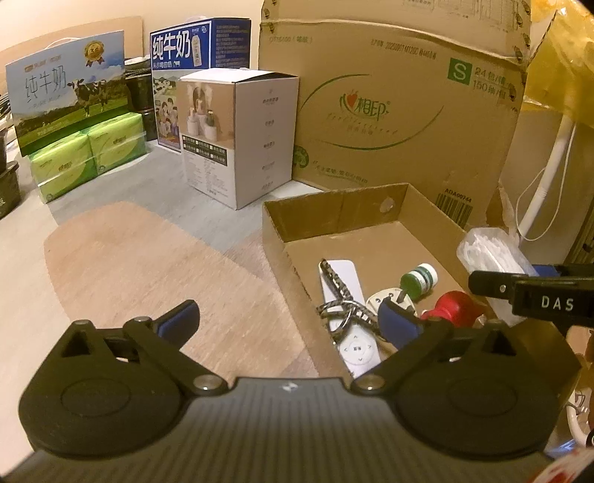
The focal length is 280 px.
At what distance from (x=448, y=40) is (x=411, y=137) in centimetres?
14.3

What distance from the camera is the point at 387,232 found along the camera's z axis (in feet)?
1.211

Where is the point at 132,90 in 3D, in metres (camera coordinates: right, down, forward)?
(-0.367, -0.339, 0.508)

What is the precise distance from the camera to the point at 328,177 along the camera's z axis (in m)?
0.434

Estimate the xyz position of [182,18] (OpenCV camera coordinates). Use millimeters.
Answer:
(-598, -1220, 1107)

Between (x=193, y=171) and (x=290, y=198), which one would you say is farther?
(x=193, y=171)

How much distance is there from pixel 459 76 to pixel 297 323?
1.091 ft

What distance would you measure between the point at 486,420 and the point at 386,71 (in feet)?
1.201

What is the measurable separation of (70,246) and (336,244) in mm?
372

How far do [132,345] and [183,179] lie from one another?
0.423 metres

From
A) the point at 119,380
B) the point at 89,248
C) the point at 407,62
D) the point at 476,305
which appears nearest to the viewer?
the point at 119,380

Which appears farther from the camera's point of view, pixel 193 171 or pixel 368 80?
pixel 193 171

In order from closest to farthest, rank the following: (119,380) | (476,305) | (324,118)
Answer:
(119,380) → (476,305) → (324,118)

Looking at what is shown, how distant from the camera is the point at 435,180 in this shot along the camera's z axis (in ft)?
1.093

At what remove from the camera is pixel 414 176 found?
35.0 cm

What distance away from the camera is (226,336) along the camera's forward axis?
0.236 m

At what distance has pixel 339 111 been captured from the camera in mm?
363

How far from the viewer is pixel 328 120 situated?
38.1 centimetres

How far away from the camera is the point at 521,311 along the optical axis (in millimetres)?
123

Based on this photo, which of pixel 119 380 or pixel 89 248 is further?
pixel 89 248

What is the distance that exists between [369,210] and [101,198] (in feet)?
1.436

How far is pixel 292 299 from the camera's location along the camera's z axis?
245mm

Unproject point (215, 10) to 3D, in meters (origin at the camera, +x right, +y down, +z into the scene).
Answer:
(-0.369, -1.122, 1.007)
